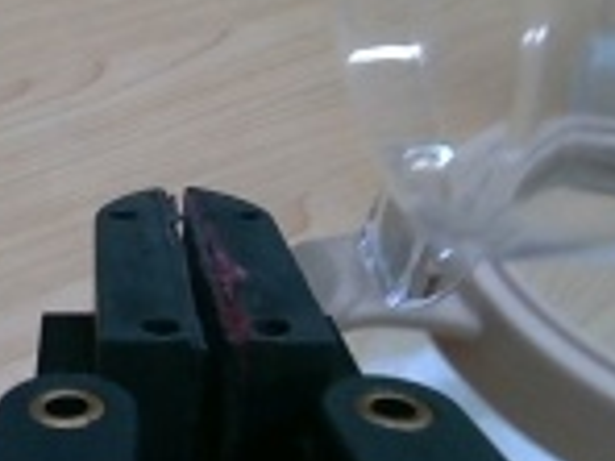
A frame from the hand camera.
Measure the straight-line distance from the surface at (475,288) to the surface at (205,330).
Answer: I'd say 6.8 cm.
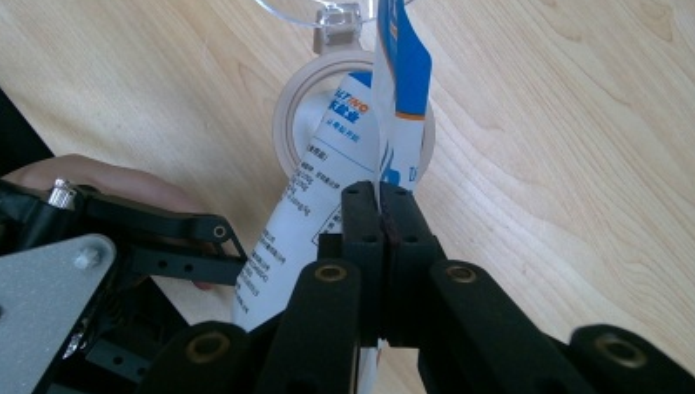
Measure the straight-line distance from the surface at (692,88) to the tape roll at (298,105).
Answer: I'd say 32.4 cm.
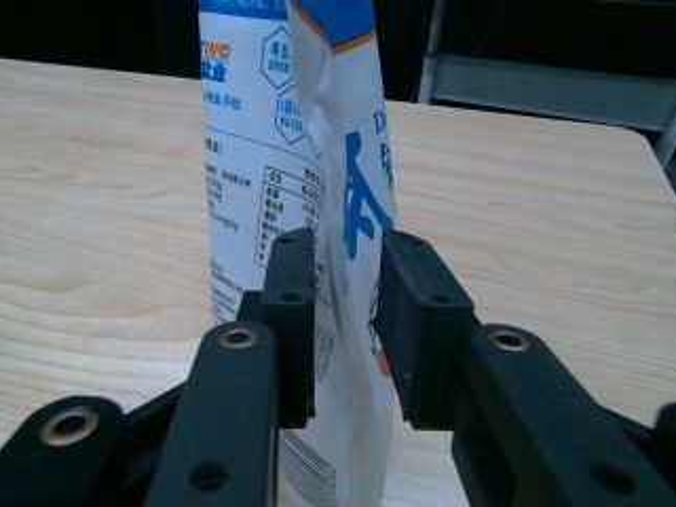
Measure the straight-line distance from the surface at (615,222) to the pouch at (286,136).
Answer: I'd say 27.5 cm.
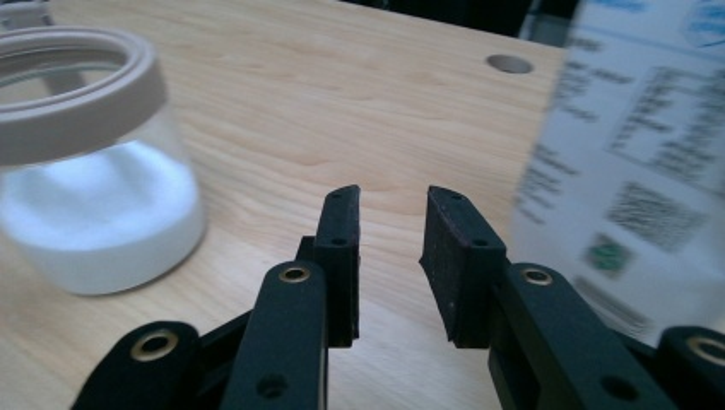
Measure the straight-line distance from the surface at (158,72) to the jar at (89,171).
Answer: I'd say 4.8 cm.
